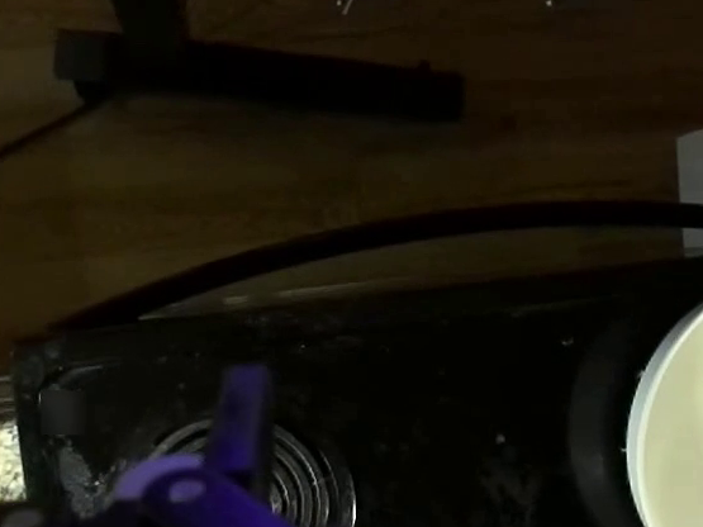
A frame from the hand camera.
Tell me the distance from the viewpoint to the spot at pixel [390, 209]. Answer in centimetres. 129.9
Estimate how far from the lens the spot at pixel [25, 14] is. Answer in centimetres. 127.7
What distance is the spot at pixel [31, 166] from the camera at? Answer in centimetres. 126.2
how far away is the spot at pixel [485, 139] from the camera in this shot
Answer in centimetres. 131.7
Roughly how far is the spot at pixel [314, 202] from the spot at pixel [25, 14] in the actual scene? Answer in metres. 0.463
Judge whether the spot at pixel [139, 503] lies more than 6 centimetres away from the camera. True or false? True.
